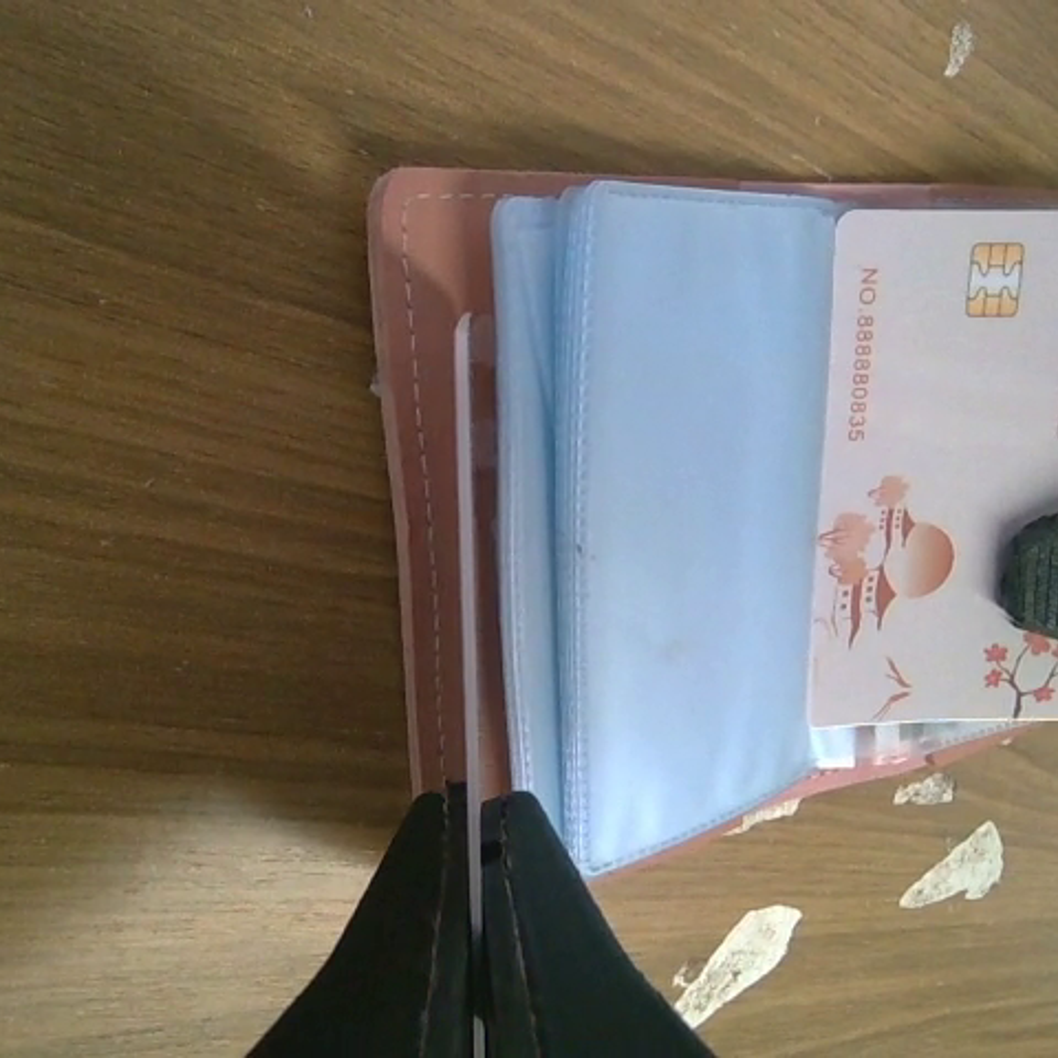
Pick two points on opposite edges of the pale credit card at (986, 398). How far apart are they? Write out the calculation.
Real size ≈ 8.5 cm
Opposite edges: (966, 720), (999, 209)
Size in the image = √((999 - 966)² + (720 - 209)²) = 512 px
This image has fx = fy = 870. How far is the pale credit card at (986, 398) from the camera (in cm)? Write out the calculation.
Distance from the camera = focal length · real size / size in the image = 870 · 8.5 / 512 = 14.4 cm
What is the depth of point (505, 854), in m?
0.078
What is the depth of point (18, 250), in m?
0.090
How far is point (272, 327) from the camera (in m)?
0.103
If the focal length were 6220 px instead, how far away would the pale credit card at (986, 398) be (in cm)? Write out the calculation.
Distance from the camera = focal length · real size / size in the image = 6220 · 8.5 / 512 = 103.3 cm
